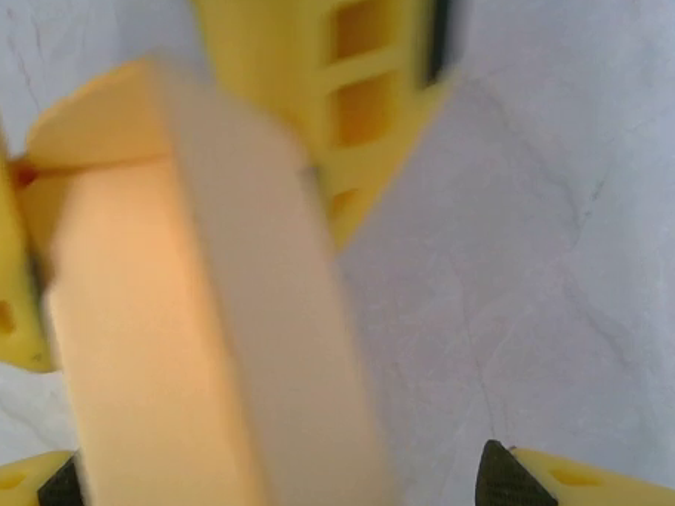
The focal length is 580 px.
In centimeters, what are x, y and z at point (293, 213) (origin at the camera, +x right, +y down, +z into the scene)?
(-0.6, -0.5, 8.0)

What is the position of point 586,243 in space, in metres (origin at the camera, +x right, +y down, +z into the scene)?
(0.096, -0.004, 0.234)

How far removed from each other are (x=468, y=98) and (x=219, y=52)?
153 mm

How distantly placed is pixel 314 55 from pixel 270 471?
0.052 m

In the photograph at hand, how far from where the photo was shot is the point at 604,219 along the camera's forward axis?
0.239 meters

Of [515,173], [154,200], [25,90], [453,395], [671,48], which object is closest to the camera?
[154,200]

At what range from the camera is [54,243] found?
6.9 cm

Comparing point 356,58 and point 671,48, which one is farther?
point 671,48

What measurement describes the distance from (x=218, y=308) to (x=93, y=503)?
28mm

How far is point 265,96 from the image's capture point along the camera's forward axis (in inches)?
3.31

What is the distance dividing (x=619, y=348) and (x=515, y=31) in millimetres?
130

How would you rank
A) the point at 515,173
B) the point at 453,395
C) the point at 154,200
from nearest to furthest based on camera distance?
the point at 154,200
the point at 453,395
the point at 515,173

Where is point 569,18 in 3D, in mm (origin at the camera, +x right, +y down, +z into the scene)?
(94, -96, 249)

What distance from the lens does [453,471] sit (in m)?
0.199

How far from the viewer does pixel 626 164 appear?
248 mm

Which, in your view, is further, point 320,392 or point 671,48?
point 671,48

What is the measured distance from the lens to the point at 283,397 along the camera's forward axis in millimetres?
72

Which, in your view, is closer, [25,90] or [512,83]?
[25,90]

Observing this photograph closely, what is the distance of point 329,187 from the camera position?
0.091 m

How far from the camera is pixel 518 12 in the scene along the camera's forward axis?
0.789 feet

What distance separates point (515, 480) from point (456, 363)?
0.124m

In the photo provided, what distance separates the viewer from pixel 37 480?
0.075 meters
